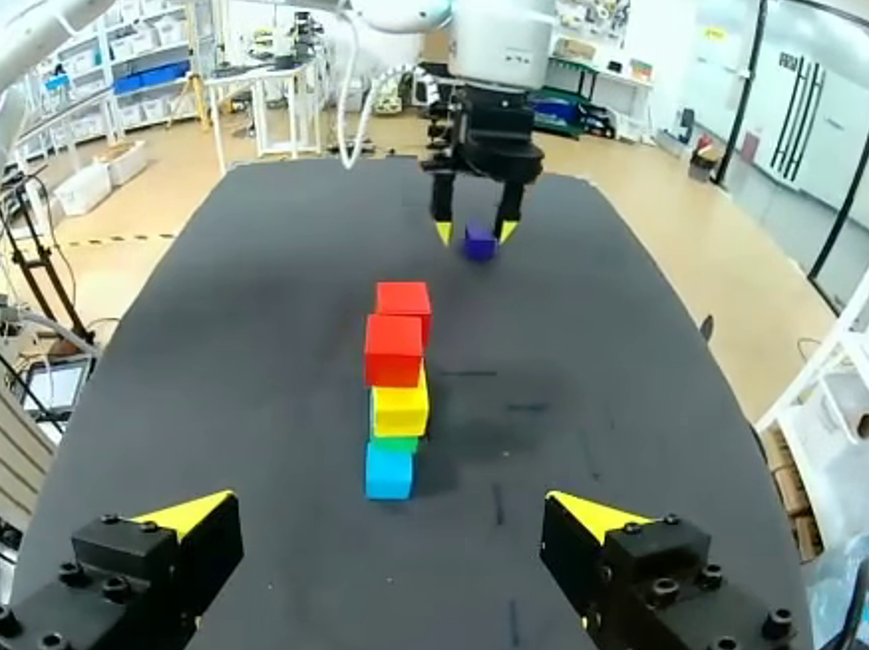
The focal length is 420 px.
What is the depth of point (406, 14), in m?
0.304
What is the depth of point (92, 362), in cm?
84.6
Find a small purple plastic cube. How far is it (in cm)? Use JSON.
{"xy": [480, 245], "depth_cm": 47.8}
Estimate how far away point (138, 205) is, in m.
2.187
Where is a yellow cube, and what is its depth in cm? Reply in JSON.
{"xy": [400, 410], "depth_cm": 23.5}
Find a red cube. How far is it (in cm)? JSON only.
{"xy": [390, 346], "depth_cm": 22.5}
